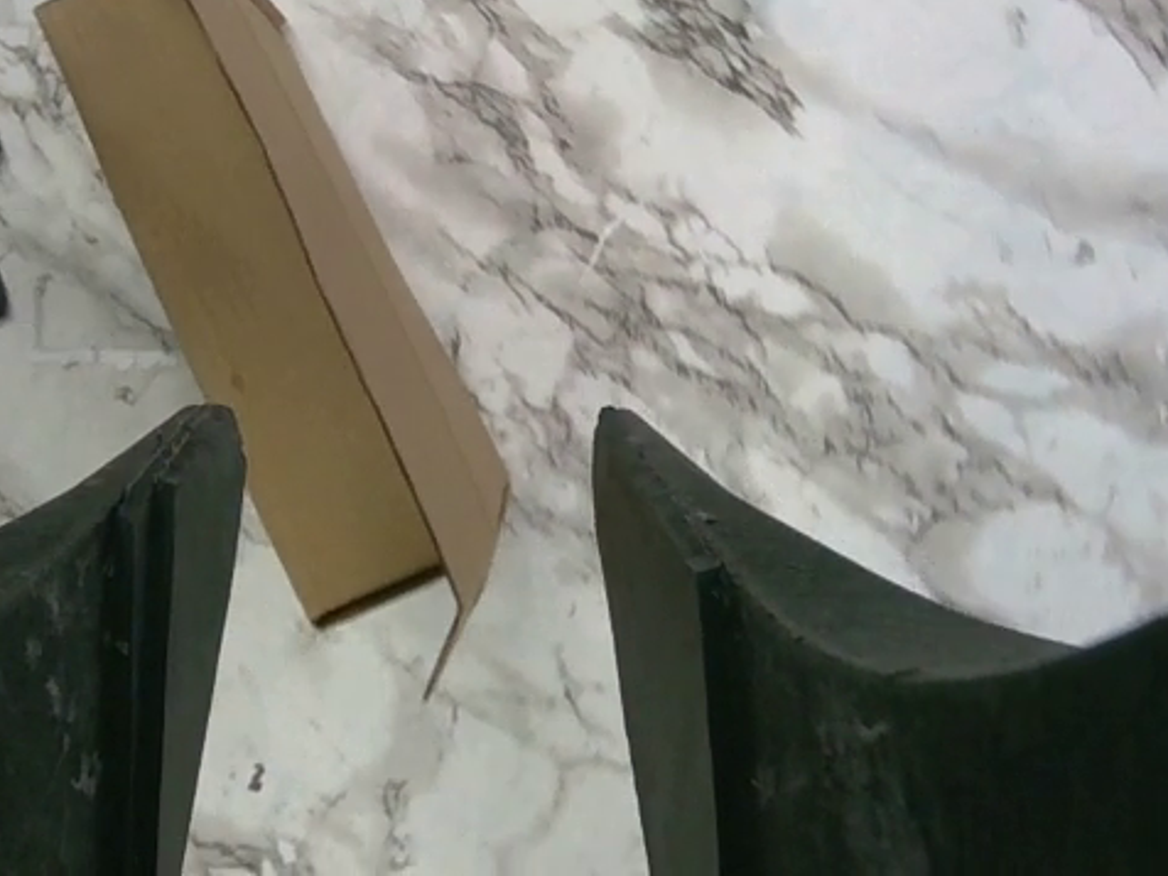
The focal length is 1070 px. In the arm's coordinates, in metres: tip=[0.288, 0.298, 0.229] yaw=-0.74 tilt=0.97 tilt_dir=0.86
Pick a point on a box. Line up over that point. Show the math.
Box: at (288, 300)
Where the gripper would land: (469, 408)
Error right in the picture ~ -0.043 m
Error up in the picture ~ 0.028 m
Picture right, in the arm's axes = (cos(yaw), sin(yaw)) = (cos(-0.74), sin(-0.74)) = (0.738, -0.674)
Picture up, in the arm's axes = (-sin(yaw), cos(yaw)) = (0.674, 0.738)
Move = error right * picture right + error up * picture up = -0.043 * (0.738, -0.674) + 0.028 * (0.674, 0.738) = (-0.013, 0.050) m
New position = tip + move = (0.288, 0.298) + (-0.013, 0.050) = (0.275, 0.348) m
Length of the move = sqrt((-0.013)**2 + 0.050**2) = 0.052 m
Lined up to begin with (within 0.02 m)? 0.052 >= 0.02, so no
